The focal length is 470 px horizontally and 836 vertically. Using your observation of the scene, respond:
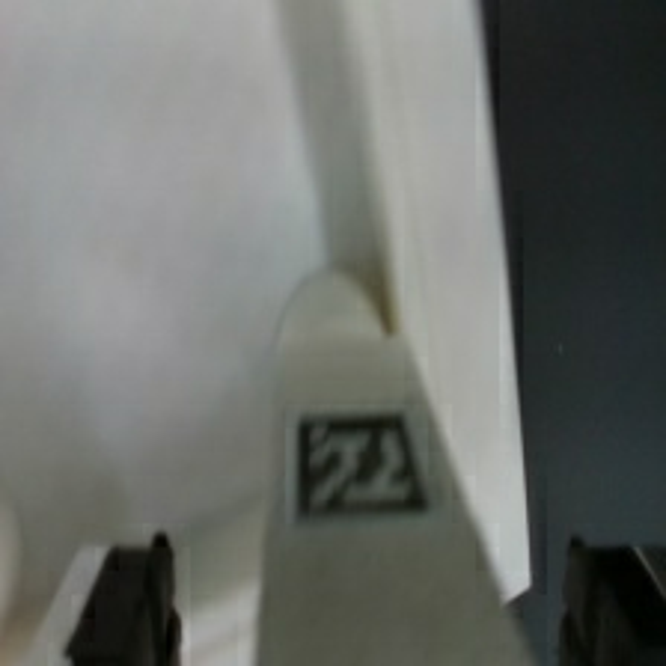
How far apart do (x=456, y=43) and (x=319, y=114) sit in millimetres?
39

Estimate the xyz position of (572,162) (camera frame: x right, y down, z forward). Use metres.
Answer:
(0.071, -0.028, 0.142)

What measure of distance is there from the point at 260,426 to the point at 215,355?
0.059 ft

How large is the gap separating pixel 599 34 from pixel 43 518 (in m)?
0.181

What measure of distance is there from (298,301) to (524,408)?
3.08 inches

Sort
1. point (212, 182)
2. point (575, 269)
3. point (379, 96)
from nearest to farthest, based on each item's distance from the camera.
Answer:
point (379, 96) → point (212, 182) → point (575, 269)

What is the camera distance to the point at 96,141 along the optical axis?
123 millimetres

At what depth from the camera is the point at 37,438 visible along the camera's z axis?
0.443ft

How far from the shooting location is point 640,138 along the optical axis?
0.143m

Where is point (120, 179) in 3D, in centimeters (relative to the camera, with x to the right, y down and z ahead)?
(-5.8, -2.2, 12.6)

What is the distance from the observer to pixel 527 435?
15.8 cm

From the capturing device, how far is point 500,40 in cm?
13.3

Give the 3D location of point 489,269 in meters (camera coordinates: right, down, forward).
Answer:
(0.037, -0.008, 0.116)

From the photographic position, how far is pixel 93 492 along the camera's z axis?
5.49 inches

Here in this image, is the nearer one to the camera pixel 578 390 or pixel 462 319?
pixel 462 319

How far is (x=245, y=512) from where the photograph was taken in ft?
0.472

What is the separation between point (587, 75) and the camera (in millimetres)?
138

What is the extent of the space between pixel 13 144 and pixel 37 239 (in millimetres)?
15

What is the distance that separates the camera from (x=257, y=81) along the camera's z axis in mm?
125

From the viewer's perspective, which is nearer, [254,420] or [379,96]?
[379,96]

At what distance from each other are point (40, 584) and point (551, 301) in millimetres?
166

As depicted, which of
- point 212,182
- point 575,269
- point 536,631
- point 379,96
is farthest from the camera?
point 536,631

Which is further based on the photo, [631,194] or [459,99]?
[631,194]
